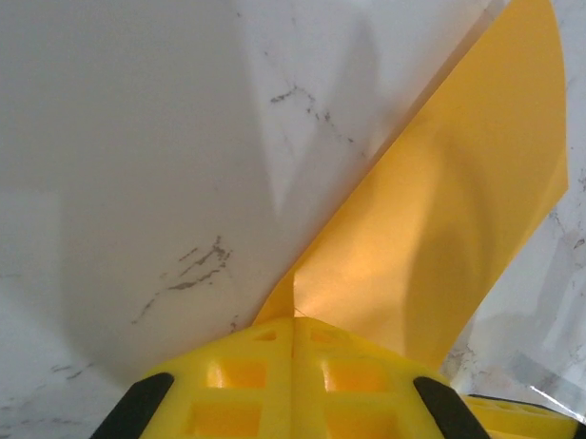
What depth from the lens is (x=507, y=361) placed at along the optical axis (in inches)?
7.82

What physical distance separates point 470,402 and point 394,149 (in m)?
0.12

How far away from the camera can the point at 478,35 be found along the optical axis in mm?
102

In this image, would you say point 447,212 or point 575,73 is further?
point 575,73

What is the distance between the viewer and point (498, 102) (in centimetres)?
11.0

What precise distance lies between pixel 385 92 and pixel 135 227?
0.206 feet

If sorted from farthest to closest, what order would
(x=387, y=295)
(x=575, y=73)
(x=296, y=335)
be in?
(x=575, y=73)
(x=387, y=295)
(x=296, y=335)

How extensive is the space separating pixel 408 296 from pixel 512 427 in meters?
0.08

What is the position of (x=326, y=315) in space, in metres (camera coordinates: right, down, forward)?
(0.009, 0.025, 0.096)

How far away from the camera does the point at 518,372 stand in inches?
8.51

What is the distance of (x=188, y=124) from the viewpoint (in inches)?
2.48

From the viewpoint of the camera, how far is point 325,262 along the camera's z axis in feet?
0.30

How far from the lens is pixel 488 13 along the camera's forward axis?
101 millimetres

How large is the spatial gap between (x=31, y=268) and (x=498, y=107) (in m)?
0.12

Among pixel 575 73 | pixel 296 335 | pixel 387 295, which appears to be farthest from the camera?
pixel 575 73

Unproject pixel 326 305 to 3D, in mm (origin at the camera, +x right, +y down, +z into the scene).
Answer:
(9, 22, 95)

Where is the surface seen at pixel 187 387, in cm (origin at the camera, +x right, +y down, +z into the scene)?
(-1.7, 2.7, 6.0)

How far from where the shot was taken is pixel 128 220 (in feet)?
0.20

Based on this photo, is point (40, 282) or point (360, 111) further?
point (360, 111)

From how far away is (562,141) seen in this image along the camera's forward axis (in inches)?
5.59

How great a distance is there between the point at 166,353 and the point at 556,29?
140mm

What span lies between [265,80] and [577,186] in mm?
182
